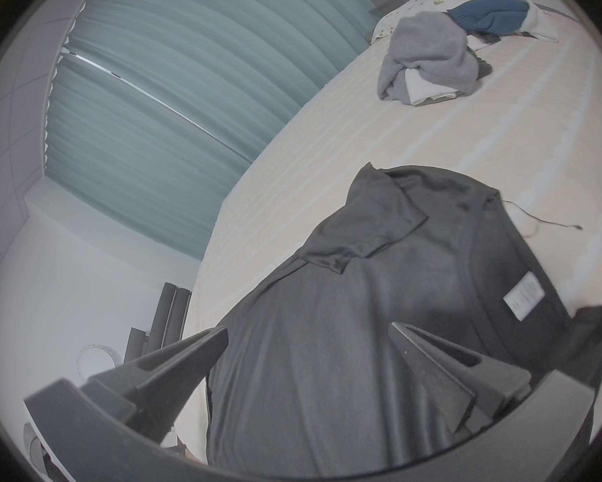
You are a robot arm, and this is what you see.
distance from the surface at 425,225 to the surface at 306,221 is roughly 19.8 centimeters
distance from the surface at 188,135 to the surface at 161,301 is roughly 180.6 centimeters
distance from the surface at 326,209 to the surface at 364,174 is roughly 9.0 centimeters
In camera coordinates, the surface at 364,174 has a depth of 21.1 centimeters.
